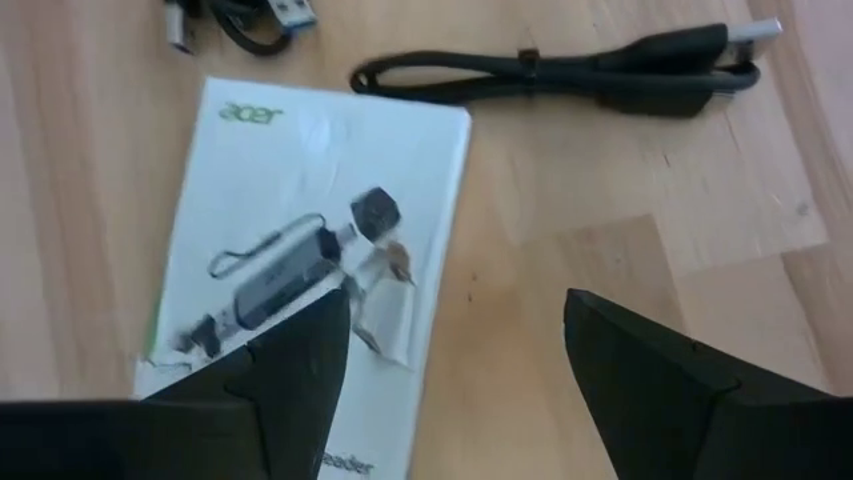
### Compared with the jaws, is the white card at column 313, row 254 on the left or the right?
Left.

### Measured only along the gripper's pointing direction, how far away from the fingertips is the white card at column 313, row 254? No need to be exact.
20 millimetres.

